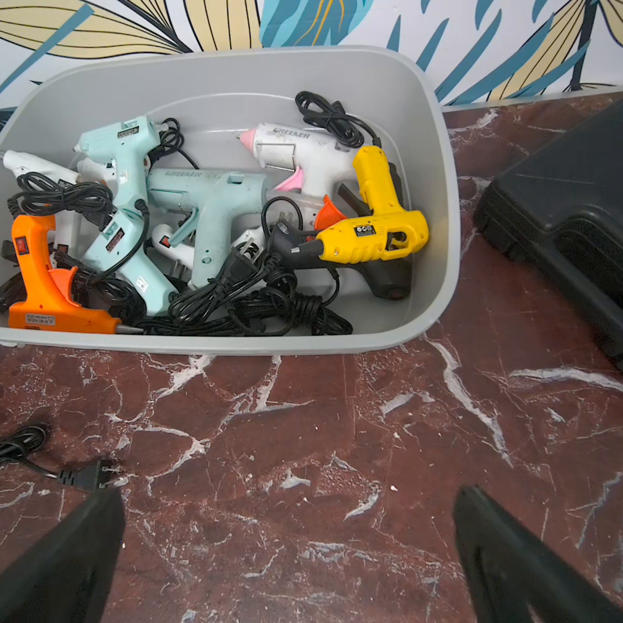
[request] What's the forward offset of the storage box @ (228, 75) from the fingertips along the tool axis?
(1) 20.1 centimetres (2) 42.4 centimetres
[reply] 2
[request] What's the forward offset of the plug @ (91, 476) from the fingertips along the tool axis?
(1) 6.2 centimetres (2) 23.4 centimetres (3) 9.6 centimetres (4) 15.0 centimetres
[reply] 4
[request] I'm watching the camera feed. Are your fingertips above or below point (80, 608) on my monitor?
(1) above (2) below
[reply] 1
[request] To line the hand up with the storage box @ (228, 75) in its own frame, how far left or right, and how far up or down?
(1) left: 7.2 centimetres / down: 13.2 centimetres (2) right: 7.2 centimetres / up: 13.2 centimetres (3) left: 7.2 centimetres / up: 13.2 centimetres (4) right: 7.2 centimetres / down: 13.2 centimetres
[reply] 3
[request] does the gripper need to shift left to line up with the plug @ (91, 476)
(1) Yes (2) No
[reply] 1
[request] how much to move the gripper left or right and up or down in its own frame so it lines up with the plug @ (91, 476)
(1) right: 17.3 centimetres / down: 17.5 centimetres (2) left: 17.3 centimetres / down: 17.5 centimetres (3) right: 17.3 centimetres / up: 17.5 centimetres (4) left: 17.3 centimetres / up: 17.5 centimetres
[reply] 2
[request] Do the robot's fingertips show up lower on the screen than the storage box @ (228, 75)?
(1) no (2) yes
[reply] 2
